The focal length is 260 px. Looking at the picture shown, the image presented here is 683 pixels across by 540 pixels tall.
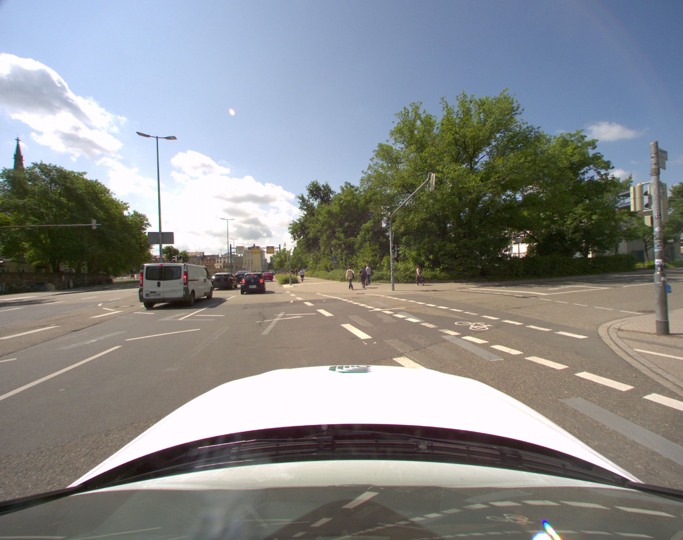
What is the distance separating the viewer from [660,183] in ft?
17.7

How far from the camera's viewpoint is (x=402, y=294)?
14373 millimetres

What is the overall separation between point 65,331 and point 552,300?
16347 mm

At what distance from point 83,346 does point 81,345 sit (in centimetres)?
17

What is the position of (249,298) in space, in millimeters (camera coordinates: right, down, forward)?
(-5555, 1721, 14697)

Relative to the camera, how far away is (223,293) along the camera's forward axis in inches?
755

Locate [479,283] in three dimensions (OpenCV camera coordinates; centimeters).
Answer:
(1090, 117, 2084)

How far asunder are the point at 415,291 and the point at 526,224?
16.9 m

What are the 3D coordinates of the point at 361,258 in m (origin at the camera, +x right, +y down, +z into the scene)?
(1.55, -1.03, 26.68)

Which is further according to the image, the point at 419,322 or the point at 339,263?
the point at 339,263

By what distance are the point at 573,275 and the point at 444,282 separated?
592 inches

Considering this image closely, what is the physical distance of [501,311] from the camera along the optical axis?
8433 mm

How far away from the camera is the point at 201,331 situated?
643 centimetres

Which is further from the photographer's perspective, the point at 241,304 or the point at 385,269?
the point at 385,269

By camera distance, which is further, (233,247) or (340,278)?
(233,247)

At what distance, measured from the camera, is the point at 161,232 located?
66.2ft

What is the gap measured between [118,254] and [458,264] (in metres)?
51.9

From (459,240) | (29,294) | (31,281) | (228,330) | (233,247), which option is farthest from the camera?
(233,247)

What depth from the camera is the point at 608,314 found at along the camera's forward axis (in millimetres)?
7548

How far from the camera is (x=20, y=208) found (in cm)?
3071

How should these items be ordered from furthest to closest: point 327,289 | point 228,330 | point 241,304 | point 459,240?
point 459,240 → point 327,289 → point 241,304 → point 228,330

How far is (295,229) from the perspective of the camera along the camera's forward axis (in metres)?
47.9

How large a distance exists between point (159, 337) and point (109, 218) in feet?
169
